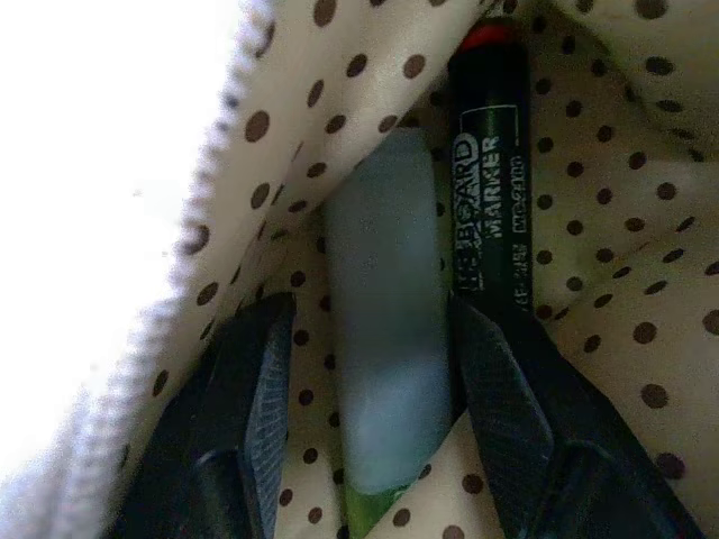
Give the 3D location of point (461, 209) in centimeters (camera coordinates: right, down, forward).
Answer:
(2.6, -1.4, 10.8)

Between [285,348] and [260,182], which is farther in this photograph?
[285,348]

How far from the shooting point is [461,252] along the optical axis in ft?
0.345

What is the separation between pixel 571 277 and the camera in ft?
0.356

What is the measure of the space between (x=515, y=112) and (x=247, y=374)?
0.084 metres

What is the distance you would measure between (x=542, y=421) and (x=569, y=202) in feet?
0.220

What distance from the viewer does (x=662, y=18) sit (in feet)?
0.223

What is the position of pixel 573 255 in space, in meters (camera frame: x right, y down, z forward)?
(0.054, -0.003, 0.109)

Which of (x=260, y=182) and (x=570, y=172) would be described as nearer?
(x=260, y=182)

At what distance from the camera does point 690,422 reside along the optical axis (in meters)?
0.068

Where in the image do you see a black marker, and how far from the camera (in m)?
(489, 168), 0.106 m

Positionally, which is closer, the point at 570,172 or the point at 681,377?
the point at 681,377

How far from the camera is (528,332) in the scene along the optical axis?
0.075 m

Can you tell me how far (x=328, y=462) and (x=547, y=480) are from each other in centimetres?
6.8

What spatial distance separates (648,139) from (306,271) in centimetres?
8.5

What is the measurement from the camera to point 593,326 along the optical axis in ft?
0.293

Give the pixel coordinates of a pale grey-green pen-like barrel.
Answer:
(387,338)

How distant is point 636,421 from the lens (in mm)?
72

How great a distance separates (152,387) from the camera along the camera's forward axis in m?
0.066
